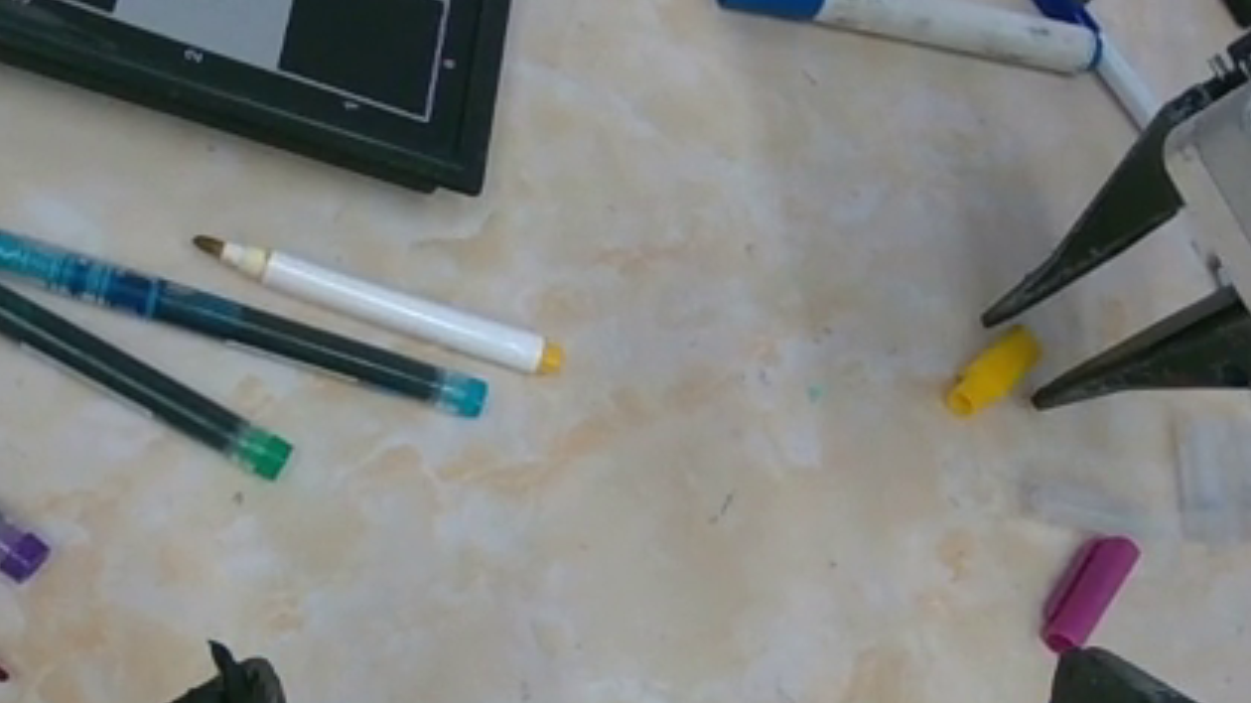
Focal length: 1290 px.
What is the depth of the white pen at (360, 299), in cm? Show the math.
Physical size ≈ 8.9 cm
Opposite edges: (195, 247), (561, 364)
Apparent size = √((561 - 195)² + (364 - 247)²) = 384 px
Depth = focal length · physical size / apparent size = 1290 · 8.9 / 384 = 29.9 cm
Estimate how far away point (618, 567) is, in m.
0.317
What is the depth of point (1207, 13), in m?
0.493
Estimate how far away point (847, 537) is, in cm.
34.9
